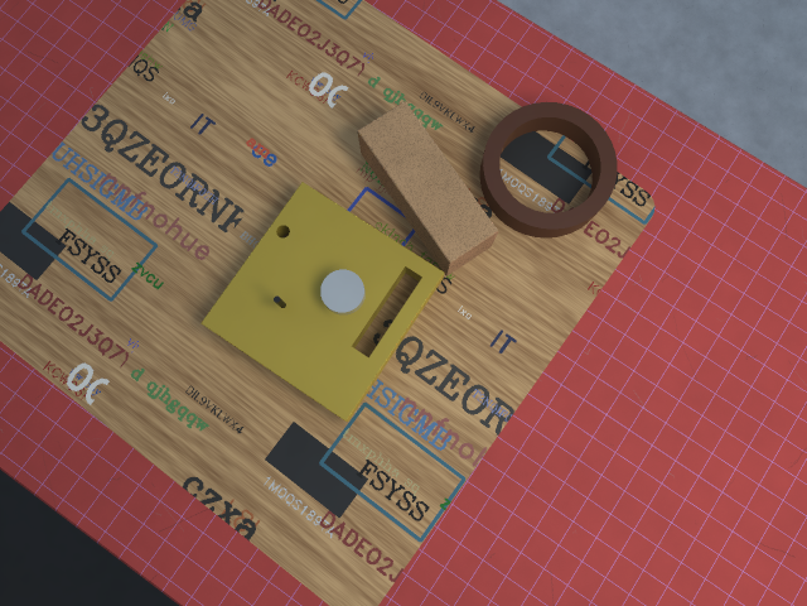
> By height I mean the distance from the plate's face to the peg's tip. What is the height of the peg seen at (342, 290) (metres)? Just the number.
0.011
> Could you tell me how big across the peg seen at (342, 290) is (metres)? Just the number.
0.031
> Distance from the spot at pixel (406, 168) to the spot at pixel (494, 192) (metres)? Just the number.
0.070
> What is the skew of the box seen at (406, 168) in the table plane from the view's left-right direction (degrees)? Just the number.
56
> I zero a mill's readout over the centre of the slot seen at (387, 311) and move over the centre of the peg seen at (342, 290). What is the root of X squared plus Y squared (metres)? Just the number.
0.034
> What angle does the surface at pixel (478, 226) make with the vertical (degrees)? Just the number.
90
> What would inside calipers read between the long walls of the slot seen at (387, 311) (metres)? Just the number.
0.015
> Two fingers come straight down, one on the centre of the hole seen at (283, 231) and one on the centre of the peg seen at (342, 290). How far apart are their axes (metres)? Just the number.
0.066
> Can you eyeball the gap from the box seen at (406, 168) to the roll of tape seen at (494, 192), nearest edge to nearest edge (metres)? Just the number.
0.017
